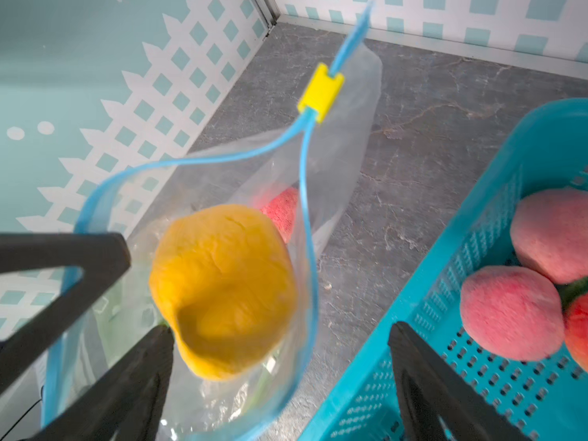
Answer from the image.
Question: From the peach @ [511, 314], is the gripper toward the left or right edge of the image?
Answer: Left

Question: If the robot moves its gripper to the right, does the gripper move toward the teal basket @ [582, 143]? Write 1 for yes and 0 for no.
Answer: 1

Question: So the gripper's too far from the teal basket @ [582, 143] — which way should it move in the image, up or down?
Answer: Up

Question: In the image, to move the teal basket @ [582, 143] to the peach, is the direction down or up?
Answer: Down

